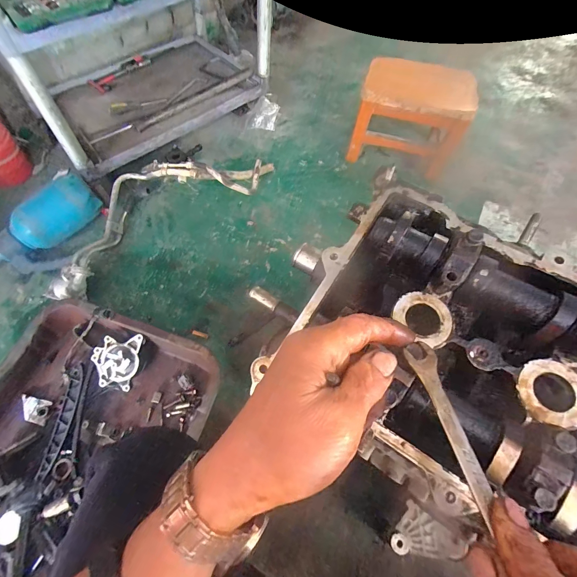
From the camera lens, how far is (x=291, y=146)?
105.4 cm

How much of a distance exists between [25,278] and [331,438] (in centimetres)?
93.6

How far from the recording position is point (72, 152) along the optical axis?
2.500ft

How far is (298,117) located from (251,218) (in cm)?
45.0

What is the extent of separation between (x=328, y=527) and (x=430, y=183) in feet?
3.025

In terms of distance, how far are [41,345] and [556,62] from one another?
1963 millimetres

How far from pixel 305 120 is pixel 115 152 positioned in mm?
631

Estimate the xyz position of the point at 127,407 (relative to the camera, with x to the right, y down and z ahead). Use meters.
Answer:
(-0.352, 0.255, 0.677)

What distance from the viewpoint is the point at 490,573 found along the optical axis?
0.156 m

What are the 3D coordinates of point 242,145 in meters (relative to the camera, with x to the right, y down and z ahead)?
(-0.164, -0.496, 1.056)

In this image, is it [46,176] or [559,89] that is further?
[559,89]

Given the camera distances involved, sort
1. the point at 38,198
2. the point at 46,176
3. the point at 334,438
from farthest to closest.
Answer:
the point at 46,176
the point at 38,198
the point at 334,438

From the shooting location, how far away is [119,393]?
0.672 metres

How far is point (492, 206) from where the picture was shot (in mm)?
993

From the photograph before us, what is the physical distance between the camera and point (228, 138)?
1054 mm

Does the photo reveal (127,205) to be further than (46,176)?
No

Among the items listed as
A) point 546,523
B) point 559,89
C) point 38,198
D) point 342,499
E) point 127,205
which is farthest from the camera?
point 559,89

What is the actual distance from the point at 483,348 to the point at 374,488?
0.532m

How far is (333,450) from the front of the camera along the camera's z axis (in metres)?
0.153

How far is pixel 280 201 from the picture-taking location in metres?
0.953

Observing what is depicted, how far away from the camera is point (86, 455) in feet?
2.129

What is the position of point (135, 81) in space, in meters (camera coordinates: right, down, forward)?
(-0.532, -0.718, 1.014)

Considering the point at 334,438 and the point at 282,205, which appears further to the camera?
the point at 282,205
